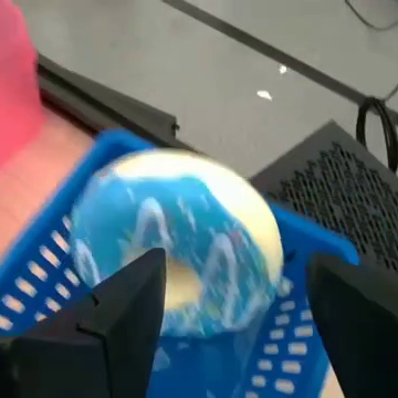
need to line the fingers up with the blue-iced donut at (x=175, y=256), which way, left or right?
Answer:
Left
